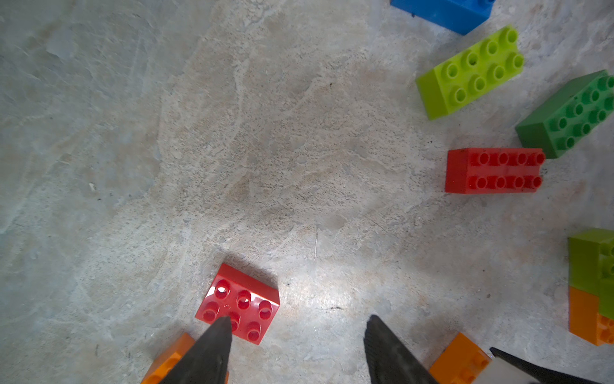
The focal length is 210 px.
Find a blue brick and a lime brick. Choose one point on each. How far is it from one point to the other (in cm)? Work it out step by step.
Blue brick: pixel (459, 15), depth ~ 14.5 cm
Lime brick: pixel (491, 61), depth ~ 14.6 cm
Gap in the image plane ~ 3.7 cm
Depth gap = 14.6 - 14.5 = 0.1 cm
Straight-line distance = sqrt(gap in the image plane**2 + depth gap**2) = sqrt(3.7**2 + 0.1**2) = 3.7 cm
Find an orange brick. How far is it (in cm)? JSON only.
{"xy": [463, 360], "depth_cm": 17.8}
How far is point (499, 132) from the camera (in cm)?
17.4
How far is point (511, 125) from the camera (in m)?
0.175
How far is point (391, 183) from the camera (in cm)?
16.6
